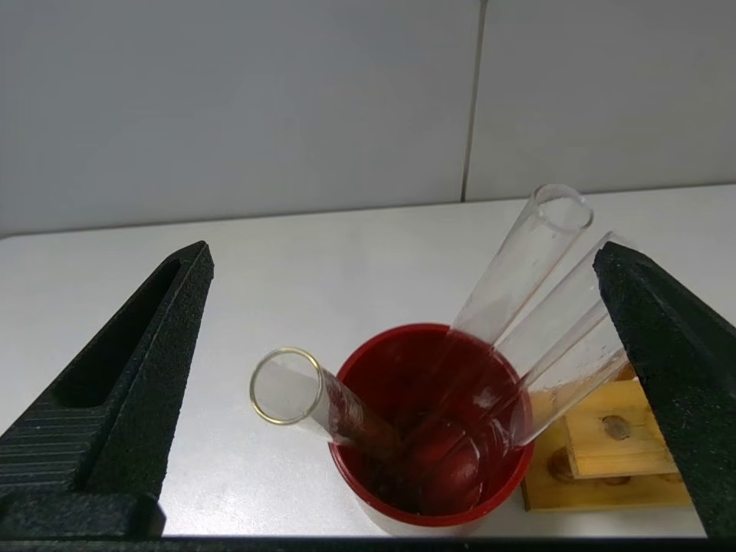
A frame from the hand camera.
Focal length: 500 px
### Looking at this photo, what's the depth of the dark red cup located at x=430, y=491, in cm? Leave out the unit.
24.7

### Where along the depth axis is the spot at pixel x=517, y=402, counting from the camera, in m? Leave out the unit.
0.200

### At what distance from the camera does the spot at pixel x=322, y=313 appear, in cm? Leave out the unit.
33.9

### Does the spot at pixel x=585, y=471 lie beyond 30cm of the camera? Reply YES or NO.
NO.

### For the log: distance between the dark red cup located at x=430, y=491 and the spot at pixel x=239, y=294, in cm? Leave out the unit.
18.8

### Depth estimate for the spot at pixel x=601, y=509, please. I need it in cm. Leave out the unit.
25.2

